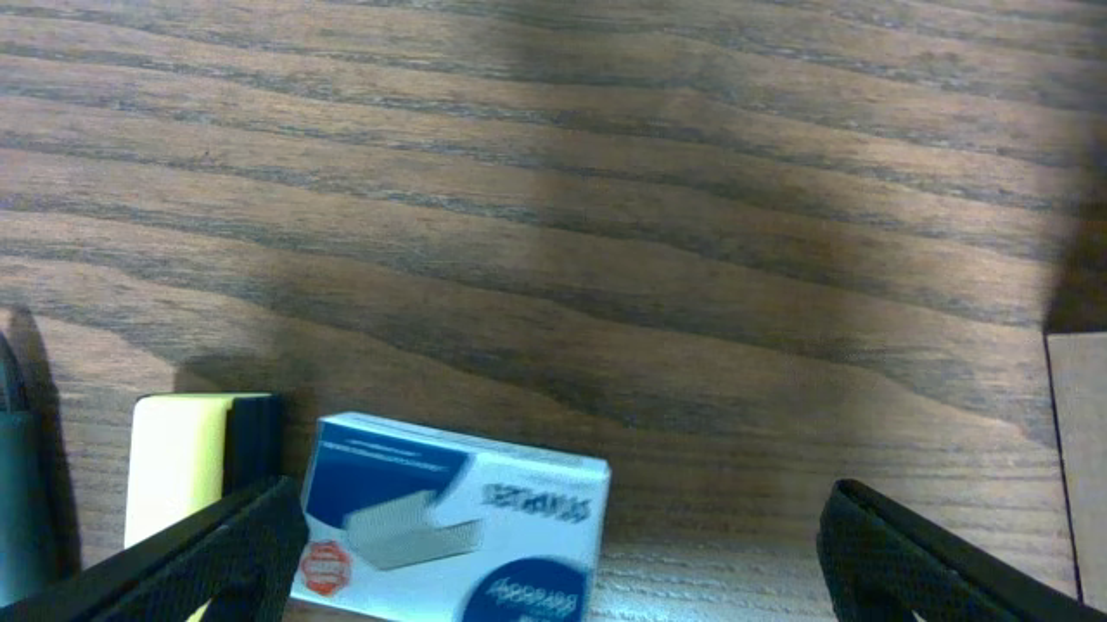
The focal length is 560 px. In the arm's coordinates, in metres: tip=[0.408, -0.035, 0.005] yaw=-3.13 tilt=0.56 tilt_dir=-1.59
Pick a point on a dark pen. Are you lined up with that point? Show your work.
Dark pen: pixel (28, 546)
Where the gripper would land: (553, 510)
Error right in the image ≈ -0.094 m
Error up in the image ≈ -0.009 m
Image right, in the arm's axes = (cos(yaw), sin(yaw)) = (cos(-3.13), sin(-3.13)) = (-1.000, -0.012)
Image up, in the arm's axes = (-sin(yaw), cos(yaw)) = (0.012, -1.000)
Move = error right × image right + error up × image up = -0.094 × (-1.000, -0.012) + (-0.009) × (0.012, -1.000) = (0.094, 0.010) m
New position = tip + move = (0.408, -0.035) + (0.094, 0.010) = (0.502, -0.025) m
Distance to move = √(0.094² + 0.010²) = 0.095 m
Lined up (within 0.02 m)? 0.095 ≥ 0.02, so no
